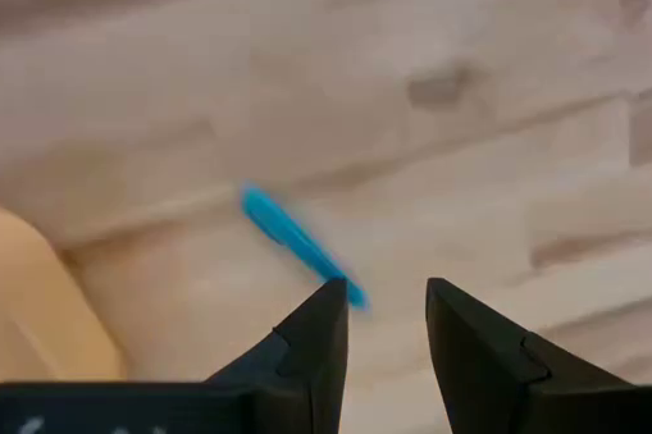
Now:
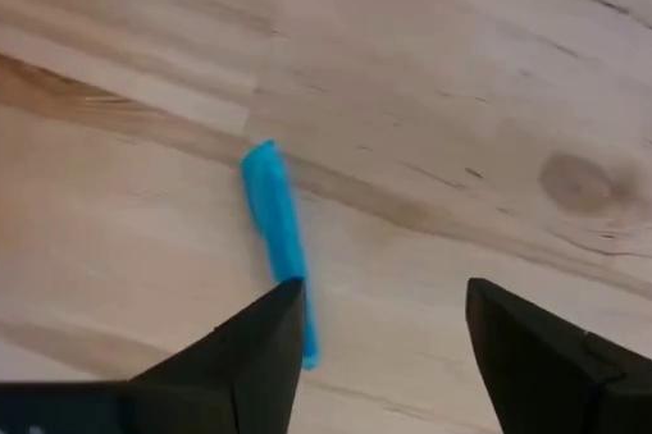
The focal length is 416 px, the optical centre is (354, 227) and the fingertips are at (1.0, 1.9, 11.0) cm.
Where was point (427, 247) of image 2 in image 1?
[382, 187]
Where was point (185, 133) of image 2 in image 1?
[204, 219]
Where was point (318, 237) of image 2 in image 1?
[321, 223]
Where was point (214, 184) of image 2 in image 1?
[240, 236]
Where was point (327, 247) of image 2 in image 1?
[327, 226]
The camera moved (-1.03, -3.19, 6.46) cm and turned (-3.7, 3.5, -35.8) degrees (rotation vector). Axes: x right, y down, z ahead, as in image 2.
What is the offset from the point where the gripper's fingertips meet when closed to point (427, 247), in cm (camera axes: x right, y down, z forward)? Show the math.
In image 1: (382, 187)
Lens distortion: small
With the camera's turn undone = (382, 187) rotated by (3.7, -3.5, 35.8) degrees = (385, 178)
Shift in y = 178 - 247 = -69 px
Pixels from centre = 178 - 227 = -49 px
Depth = (focal length × move down - pixels from centre × move ahead) / shift = (416 × (-3.19) - (-49) × 6.46) / (-69) = (-1327.04 - (-316.54)) / (-69) = -1010.5 / (-69) = 14.6 cm
Right of the camera = (x - centre x) × depth / focal length = (427 - 354) × 14.6 / 416 = 2.6 cm
Down from the camera = (y - centre y) × depth / focal length = (247 - 227) × 14.6 / 416 = 0.7 cm
Offset = (right, down, depth) - fingertips = (2.6, 0.7, 14.6) - (1.0, 1.9, 11.0) = (1.6, -1.2, 3.6) cm
Would the fingertips close on that exact spot? no
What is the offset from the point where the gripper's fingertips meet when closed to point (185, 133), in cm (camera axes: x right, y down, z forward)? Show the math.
In image 1: (204, 219)
Lens distortion: small
With the camera's turn undone = (204, 219) rotated by (3.7, -3.5, 35.8) degrees = (217, 96)
Shift in y = 96 - 133 = -37 px
Pixels from centre = 96 - 227 = -131 px
Depth = (focal length × move down - pixels from centre × move ahead) / shift = (416 × (-3.19) - (-131) × 6.46) / (-37) = (-1327.04 - (-846.26)) / (-37) = -480.78 / (-37) = 13.0 cm
Right of the camera = (x - centre x) × depth / focal length = (185 - 354) × 13.0 / 416 = -5.3 cm
Down from the camera = (y - centre y) × depth / focal length = (133 - 227) × 13.0 / 416 = -2.9 cm
Offset = (right, down, depth) - fingertips = (-5.3, -2.9, 13.0) - (1.0, 1.9, 11.0) = (-6.3, -4.8, 2.0) cm
Would the fingertips close on that exact spot? no
